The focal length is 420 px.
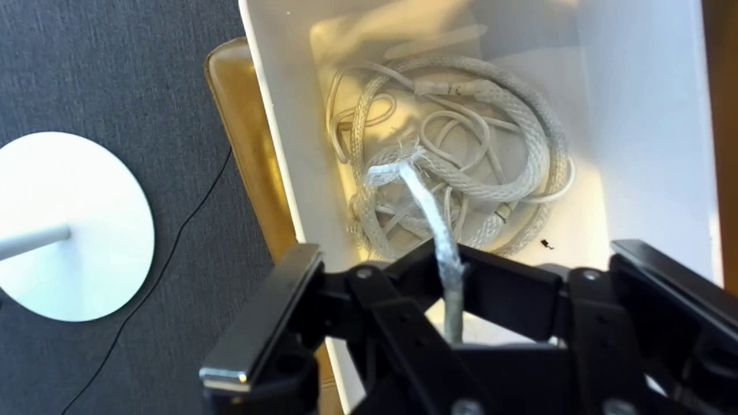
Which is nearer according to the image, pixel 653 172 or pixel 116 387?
pixel 653 172

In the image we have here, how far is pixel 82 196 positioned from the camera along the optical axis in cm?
126.8

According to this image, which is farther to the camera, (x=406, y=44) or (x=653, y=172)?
(x=406, y=44)

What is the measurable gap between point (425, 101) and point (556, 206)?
0.588 ft

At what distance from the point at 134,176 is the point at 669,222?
4.346 ft

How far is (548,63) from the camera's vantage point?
0.429 meters

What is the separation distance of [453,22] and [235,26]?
929mm

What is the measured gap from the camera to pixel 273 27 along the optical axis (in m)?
0.342

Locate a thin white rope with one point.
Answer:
[433, 214]

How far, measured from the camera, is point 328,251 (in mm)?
381

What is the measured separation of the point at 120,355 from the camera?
1.365 m

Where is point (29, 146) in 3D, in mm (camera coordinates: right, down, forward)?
(-1010, -185, 1258)

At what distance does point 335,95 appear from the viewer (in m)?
0.453

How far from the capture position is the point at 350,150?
45.9 centimetres

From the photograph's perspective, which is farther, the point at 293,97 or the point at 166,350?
the point at 166,350

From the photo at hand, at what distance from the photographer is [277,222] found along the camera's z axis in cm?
48.9

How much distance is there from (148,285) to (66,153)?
18.09 inches

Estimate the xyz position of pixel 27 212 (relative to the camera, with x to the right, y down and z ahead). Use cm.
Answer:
(-103.4, 1.4, 128.2)
